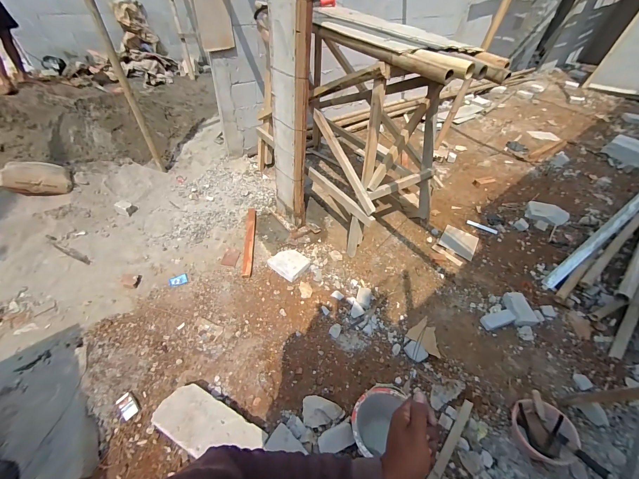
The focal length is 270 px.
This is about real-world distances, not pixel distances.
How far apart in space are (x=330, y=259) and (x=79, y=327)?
1.614m

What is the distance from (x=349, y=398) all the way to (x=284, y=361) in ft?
1.269

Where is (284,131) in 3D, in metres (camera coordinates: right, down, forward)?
(-0.217, -0.670, 1.706)

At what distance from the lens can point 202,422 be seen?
1222 millimetres

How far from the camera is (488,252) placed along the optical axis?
84.99 inches

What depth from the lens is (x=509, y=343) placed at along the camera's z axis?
1.620 metres

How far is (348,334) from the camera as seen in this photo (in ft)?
5.387

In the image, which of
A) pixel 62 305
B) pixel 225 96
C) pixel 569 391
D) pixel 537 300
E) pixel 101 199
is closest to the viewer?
pixel 569 391

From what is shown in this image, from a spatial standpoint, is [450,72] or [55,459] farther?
[55,459]

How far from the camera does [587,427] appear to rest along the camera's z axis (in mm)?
1337

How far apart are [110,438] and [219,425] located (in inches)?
20.83

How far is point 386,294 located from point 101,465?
165.9 centimetres

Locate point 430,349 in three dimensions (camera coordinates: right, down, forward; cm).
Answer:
(63.8, 63.2, 157.5)

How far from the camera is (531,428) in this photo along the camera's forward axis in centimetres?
124.6

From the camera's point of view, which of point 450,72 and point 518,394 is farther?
point 518,394

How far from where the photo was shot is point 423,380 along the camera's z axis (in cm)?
146.8

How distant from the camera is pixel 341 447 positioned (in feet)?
3.966

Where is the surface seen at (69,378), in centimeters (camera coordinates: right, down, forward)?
(-127.5, 71.2, 140.2)

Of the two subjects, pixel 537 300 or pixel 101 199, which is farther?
pixel 101 199

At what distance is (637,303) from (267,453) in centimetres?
244.7

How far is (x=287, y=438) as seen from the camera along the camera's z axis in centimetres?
120.5

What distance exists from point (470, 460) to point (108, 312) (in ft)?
6.884

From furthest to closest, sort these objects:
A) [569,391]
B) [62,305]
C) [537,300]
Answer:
1. [537,300]
2. [62,305]
3. [569,391]
